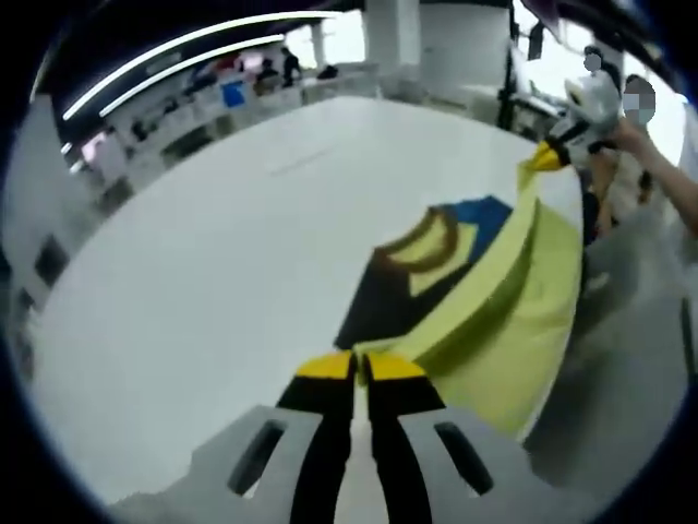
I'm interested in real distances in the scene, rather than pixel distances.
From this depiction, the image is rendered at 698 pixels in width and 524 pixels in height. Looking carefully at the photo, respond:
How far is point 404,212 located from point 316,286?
17.0cm

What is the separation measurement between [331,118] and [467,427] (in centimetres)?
88.1

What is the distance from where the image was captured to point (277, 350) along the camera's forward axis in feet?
0.68

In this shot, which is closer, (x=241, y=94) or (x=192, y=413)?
(x=192, y=413)

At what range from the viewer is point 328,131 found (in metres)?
0.62

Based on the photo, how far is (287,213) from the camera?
35.5 cm

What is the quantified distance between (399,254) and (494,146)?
0.51 m

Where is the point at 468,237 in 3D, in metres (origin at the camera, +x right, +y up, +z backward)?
(0.150, 0.026, -0.287)

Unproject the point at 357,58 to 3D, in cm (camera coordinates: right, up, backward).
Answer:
(0.2, 442.4, -377.7)

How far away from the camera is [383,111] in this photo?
750 mm

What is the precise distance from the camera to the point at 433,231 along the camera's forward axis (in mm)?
296

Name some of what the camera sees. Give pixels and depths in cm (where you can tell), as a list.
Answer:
- garment (491, 294)
- white table (196, 240): 33.4 cm

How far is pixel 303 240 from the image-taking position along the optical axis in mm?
310

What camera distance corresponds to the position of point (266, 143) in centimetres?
61.1

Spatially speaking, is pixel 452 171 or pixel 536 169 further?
pixel 452 171

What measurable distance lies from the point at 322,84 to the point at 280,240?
2.55 meters

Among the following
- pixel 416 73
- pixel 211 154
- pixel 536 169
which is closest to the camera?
pixel 536 169

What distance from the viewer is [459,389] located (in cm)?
15.4
